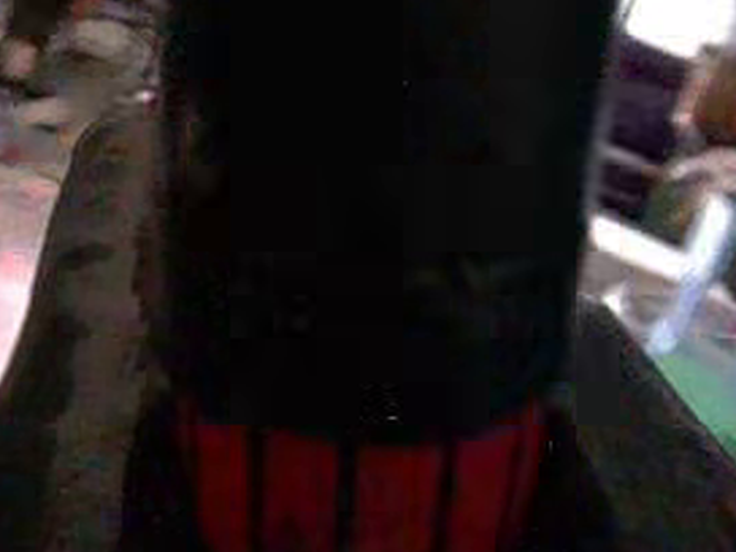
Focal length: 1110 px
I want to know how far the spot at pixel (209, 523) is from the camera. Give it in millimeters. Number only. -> 62
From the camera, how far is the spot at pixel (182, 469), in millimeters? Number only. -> 62
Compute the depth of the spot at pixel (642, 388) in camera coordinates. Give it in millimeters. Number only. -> 69
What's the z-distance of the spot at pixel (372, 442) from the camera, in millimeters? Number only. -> 58
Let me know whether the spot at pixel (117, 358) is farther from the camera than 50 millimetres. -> Yes.
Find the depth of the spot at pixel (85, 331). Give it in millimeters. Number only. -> 66
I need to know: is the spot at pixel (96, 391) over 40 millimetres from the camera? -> Yes.
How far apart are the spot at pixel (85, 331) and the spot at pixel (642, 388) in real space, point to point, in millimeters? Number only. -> 34
